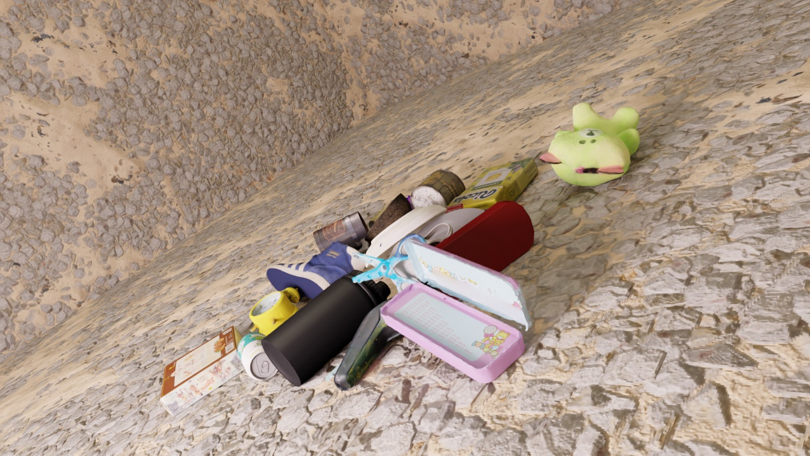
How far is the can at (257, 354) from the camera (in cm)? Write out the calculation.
Opposite edges: (248, 333), (267, 380)
Physical span ≈ 8.1 cm
Apparent span = sqrt((267 - 248)^2 + (380 - 333)^2) = 51 px
Focal length ≈ 580 px
Depth = focal length * physical span / apparent span = 580 * 8.1 / 51 = 92.1 cm
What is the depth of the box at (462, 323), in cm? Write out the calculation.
Opposite edges: (390, 299), (522, 353)
Physical span ≈ 17.1 cm
Apparent span = sqrt((522 - 390)^2 + (353 - 299)^2) = 143 px
Depth = focal length * physical span / apparent span = 580 * 17.1 / 143 = 69.4 cm
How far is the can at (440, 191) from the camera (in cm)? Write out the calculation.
Opposite edges: (412, 209), (454, 173)
Physical span ≈ 11.1 cm
Apparent span = sqrt((454 - 412)^2 + (209 - 173)^2) = 55 px
Depth = focal length * physical span / apparent span = 580 * 11.1 / 55 = 117.1 cm
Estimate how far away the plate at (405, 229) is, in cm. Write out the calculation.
Opposite edges: (369, 255), (435, 204)
Physical span ≈ 15.3 cm
Apparent span = sqrt((435 - 369)^2 + (255 - 204)^2) = 83 px
Depth = focal length * physical span / apparent span = 580 * 15.3 / 83 = 106.9 cm
